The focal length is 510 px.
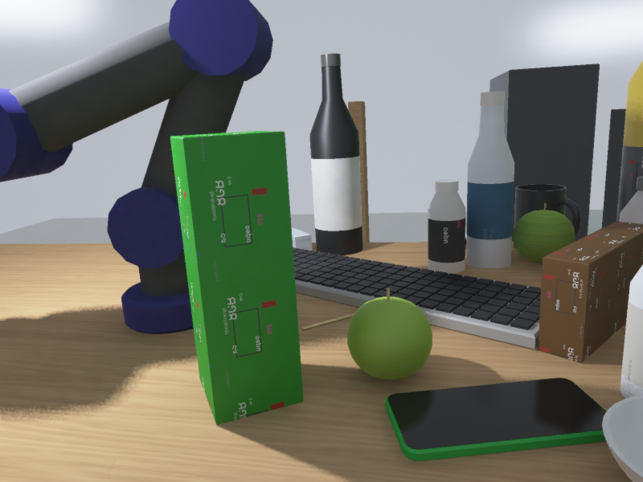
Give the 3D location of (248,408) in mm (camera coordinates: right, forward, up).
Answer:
(-53, 370, -123)

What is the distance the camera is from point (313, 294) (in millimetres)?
610

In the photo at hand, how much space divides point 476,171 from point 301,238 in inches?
11.37

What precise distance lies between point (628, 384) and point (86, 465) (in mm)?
377

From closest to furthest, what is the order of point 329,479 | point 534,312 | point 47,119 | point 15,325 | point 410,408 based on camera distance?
point 329,479 → point 410,408 → point 47,119 → point 534,312 → point 15,325

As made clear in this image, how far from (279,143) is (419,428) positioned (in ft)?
0.691

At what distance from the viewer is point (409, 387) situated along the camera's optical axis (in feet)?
1.309

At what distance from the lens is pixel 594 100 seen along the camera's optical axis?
1775mm

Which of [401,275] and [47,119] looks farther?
[401,275]

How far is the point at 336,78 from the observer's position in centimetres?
75.0

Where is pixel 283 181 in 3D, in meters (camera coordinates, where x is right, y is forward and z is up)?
(-0.026, 0.345, 0.040)

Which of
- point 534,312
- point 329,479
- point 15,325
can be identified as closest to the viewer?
point 329,479

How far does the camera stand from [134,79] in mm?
460

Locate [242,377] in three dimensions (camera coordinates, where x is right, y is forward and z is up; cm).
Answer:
(-5.7, 36.3, -9.8)

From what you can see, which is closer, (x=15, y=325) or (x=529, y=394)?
(x=529, y=394)

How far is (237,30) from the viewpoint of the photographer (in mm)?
458

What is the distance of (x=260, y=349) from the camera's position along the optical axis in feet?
1.193

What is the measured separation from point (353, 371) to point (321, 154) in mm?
409

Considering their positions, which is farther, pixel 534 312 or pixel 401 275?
pixel 401 275

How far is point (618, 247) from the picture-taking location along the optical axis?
1.460 feet

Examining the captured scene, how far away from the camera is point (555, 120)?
1.814 meters

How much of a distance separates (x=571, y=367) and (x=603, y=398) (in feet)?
0.157

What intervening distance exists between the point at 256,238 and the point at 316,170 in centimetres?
44.1
